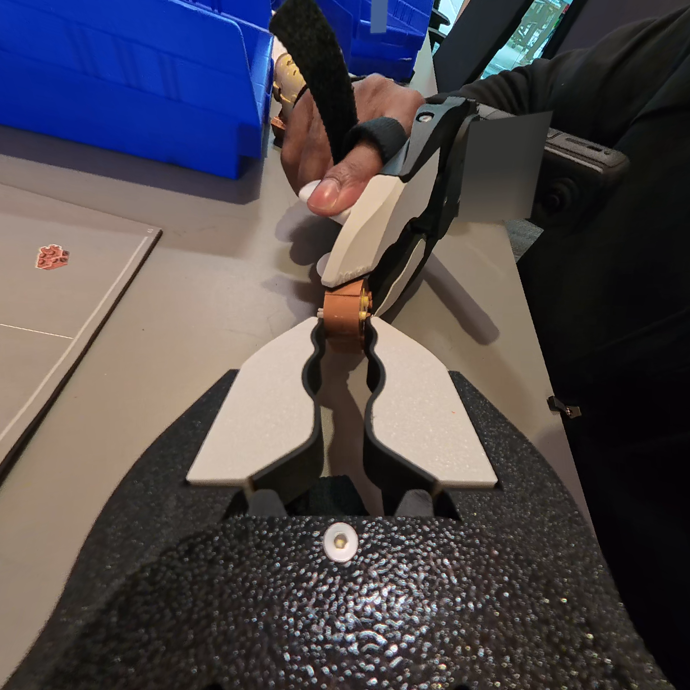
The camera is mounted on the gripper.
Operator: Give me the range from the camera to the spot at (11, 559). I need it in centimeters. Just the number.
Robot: 10.9
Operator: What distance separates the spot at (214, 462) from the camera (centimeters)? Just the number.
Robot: 6.6
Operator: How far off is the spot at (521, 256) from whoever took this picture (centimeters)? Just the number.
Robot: 32.3
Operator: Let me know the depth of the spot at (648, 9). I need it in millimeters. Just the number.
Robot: 509
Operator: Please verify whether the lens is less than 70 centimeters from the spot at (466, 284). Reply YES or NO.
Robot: YES
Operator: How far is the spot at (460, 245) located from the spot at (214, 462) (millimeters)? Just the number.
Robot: 316
